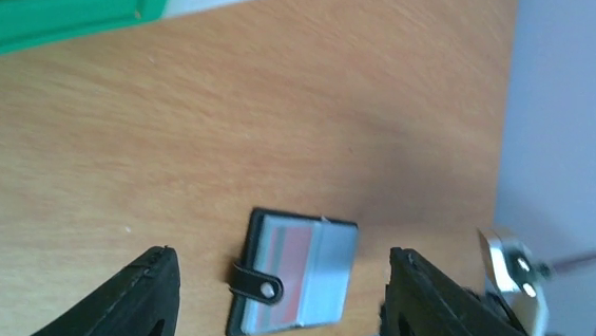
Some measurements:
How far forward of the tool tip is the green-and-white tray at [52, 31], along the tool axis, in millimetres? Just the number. 121
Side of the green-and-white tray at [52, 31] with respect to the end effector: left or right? left
